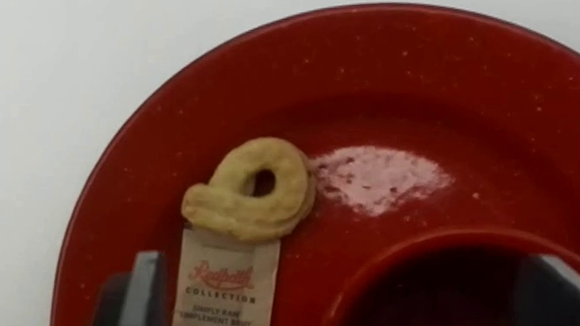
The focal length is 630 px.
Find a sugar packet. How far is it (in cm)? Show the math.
Pixel: (226, 294)
Edges: (177, 297), (272, 309)
Size in pixels = sqrt((272 - 177)**2 + (309 - 297)**2) = 96 px
True size ~ 4.1 cm
Distance = focal length * true size / size in pixels = 630 * 4.1 / 96 = 26.9 cm
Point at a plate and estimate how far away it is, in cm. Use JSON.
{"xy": [399, 60], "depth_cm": 24.9}
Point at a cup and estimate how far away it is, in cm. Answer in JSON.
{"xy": [432, 311], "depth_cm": 25.6}
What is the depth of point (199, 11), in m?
0.28
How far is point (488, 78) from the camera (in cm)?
24.3
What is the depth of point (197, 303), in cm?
26.8
